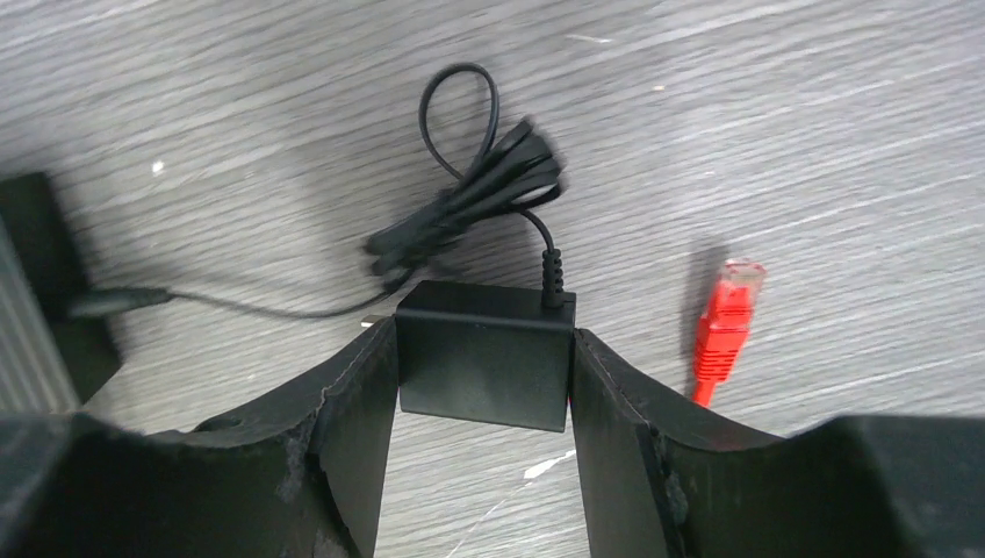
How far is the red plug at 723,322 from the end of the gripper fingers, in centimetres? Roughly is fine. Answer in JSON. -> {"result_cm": 8}
